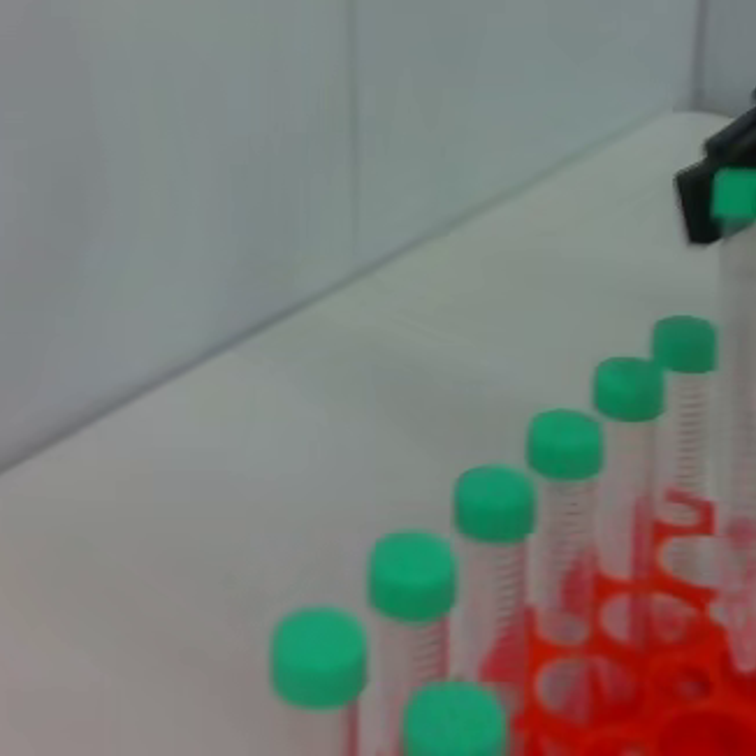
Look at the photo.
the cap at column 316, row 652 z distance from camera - 11.9in
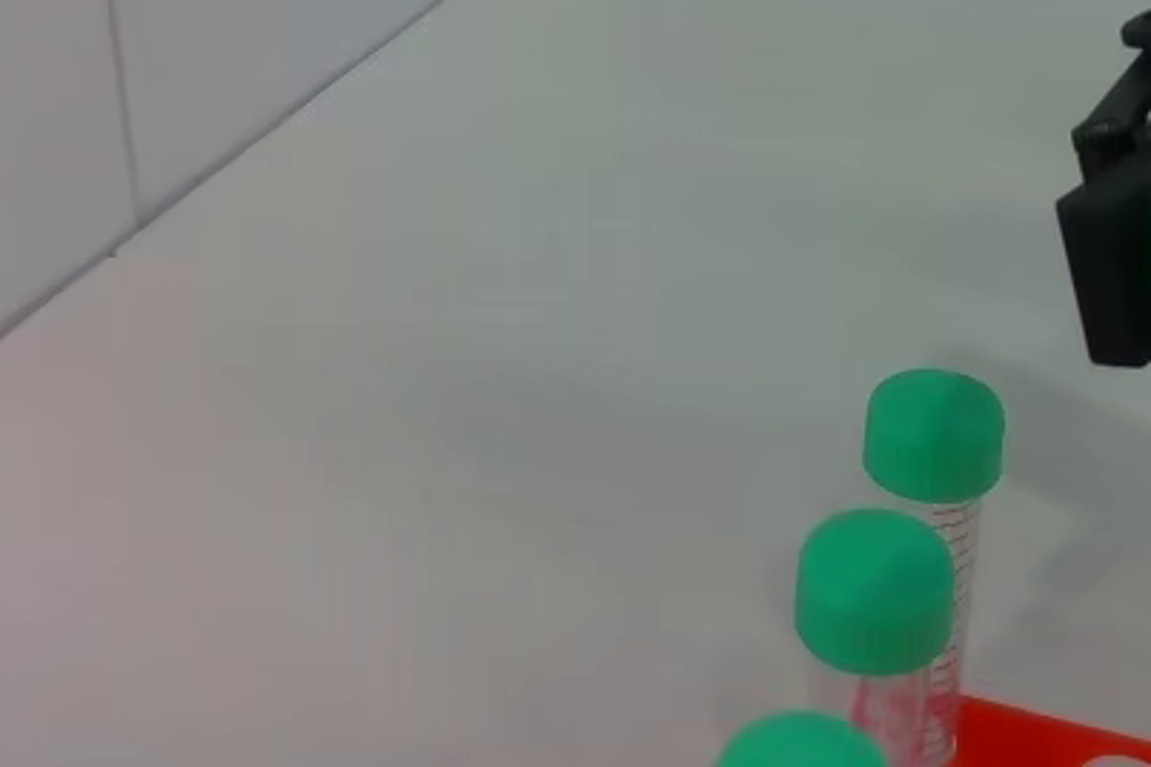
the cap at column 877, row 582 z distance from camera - 9.0in
